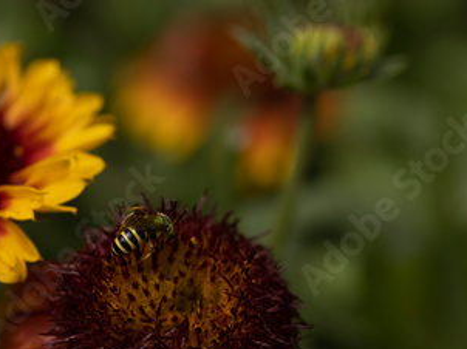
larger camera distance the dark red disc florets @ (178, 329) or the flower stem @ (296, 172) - The flower stem.
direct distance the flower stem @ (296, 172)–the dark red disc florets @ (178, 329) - 5 centimetres.
